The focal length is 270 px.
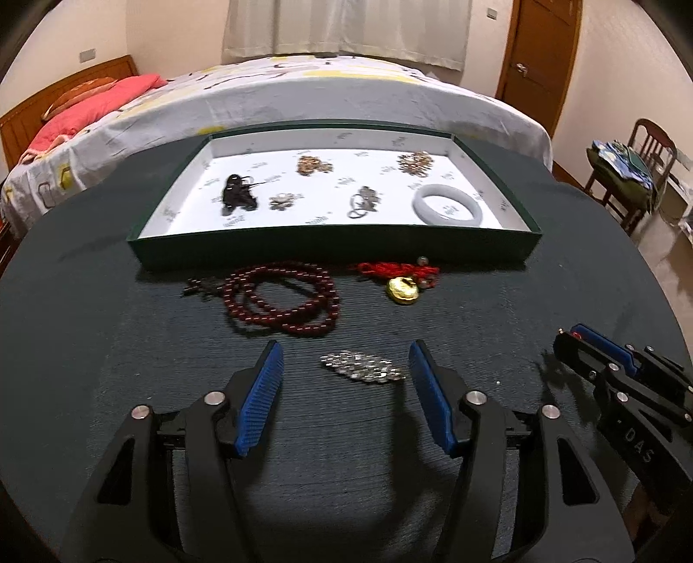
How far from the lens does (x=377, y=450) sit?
4.38 inches

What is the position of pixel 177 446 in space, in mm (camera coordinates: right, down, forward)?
(-53, 53, 59)

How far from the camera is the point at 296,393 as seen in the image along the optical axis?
12.8cm

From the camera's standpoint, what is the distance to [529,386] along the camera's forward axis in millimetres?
131

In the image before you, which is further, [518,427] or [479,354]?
[479,354]

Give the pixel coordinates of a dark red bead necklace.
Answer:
[282, 298]

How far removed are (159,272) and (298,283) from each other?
115mm

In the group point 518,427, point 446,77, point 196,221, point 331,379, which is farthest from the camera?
point 446,77

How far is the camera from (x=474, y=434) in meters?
0.061

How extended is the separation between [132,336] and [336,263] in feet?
0.507

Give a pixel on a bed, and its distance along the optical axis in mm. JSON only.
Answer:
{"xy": [302, 90], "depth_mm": 429}

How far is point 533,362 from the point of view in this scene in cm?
14.1

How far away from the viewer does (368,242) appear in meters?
0.168

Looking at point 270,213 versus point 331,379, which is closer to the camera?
point 331,379

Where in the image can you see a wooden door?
(541, 56)

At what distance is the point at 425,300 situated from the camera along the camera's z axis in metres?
0.171

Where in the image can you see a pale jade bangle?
[447,204]

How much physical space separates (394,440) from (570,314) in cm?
18.2

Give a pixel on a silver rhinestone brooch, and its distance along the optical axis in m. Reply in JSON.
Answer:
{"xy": [362, 366], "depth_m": 0.135}

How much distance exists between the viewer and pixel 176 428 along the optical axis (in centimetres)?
6.2

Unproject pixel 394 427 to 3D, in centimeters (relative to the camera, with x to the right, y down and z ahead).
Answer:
(2.4, 7.5, 11.9)

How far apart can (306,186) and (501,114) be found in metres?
0.538

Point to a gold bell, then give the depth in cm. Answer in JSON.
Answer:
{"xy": [402, 290], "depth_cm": 16.8}
